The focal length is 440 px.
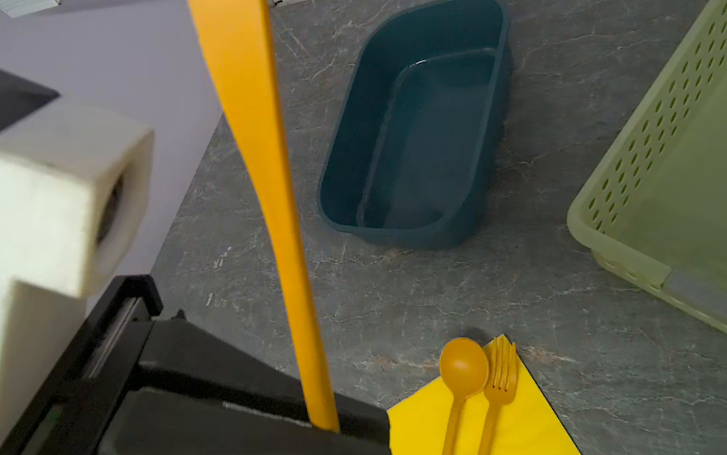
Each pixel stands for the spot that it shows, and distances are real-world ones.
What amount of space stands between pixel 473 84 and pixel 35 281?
464 mm

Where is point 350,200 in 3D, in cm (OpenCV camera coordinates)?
(-1.6, -2.7, 48.7)

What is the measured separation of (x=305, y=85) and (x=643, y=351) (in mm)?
514

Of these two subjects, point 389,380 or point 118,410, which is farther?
point 389,380

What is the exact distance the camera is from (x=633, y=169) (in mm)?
324

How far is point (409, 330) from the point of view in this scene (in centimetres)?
41.6

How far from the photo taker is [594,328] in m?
0.341

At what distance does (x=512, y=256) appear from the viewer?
394mm

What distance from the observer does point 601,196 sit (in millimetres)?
311

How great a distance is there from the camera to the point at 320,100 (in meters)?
0.619

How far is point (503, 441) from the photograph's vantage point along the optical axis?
33.9 cm

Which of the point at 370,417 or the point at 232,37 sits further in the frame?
the point at 370,417

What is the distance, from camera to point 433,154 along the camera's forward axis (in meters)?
0.475

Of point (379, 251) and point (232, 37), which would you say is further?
point (379, 251)

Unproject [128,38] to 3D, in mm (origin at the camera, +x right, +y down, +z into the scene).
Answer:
(-355, -265, 654)

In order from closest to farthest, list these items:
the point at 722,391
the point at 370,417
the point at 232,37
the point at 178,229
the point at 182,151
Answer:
the point at 232,37, the point at 370,417, the point at 722,391, the point at 178,229, the point at 182,151

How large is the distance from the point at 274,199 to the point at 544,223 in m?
0.344

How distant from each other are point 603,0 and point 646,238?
0.773 feet

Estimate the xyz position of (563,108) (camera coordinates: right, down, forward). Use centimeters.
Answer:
(18.2, -10.2, 42.6)

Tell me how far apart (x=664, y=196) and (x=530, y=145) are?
4.57 inches

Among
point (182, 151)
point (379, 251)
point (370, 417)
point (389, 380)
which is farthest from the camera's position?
point (182, 151)

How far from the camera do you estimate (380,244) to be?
1.505 ft

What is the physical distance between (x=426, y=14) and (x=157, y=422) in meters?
0.468
